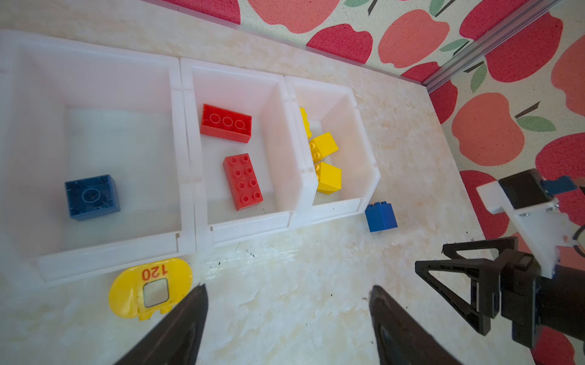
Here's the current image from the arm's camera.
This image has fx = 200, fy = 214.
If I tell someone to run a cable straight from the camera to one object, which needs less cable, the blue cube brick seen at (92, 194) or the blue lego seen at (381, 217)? the blue cube brick
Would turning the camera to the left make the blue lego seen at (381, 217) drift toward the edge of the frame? yes
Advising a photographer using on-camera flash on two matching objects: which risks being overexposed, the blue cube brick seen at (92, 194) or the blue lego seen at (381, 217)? the blue cube brick
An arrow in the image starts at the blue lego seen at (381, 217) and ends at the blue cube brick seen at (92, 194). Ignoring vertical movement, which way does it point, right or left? left
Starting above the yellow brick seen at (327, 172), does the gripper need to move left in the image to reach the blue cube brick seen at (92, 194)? yes
